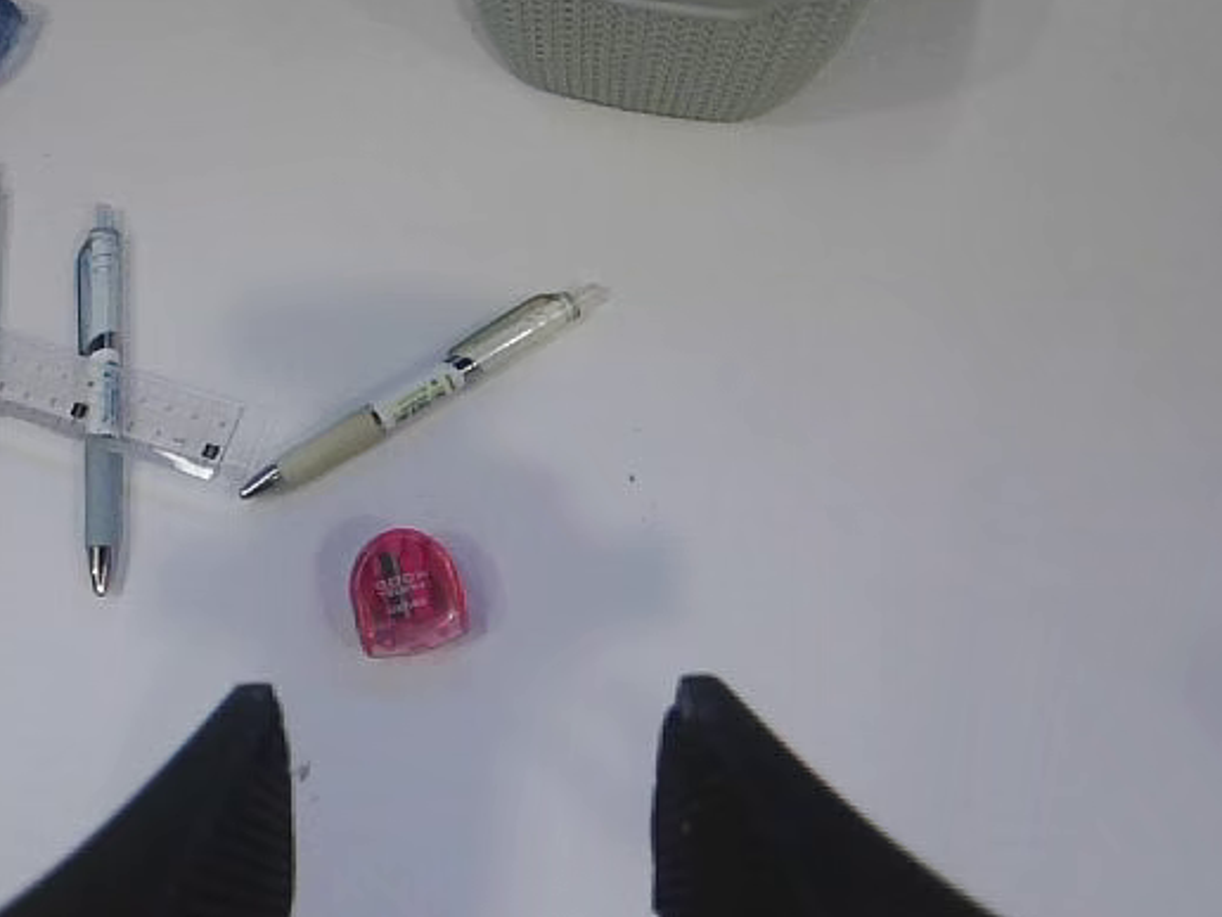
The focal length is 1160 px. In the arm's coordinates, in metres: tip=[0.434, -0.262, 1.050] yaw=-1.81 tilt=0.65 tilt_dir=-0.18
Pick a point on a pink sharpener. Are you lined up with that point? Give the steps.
Pink sharpener: at (410, 593)
Where the gripper would land, going straight down: (487, 723)
Error right in the image ≈ -0.025 m
Error up in the image ≈ 0.042 m
Image right, in the arm's axes = (cos(yaw), sin(yaw)) = (cos(-1.81), sin(-1.81)) = (-0.237, -0.972)
Image up, in the arm's axes = (-sin(yaw), cos(yaw)) = (0.972, -0.237)
Move = error right × image right + error up × image up = -0.025 × (-0.237, -0.972) + 0.042 × (0.972, -0.237) = (0.047, 0.014) m
New position = tip + move = (0.434, -0.262) + (0.047, 0.014) = (0.481, -0.248) m
Distance to move = √(0.047² + 0.014²) = 0.049 m
Lined up (within 0.02 m)? 0.049 ≥ 0.02, so no
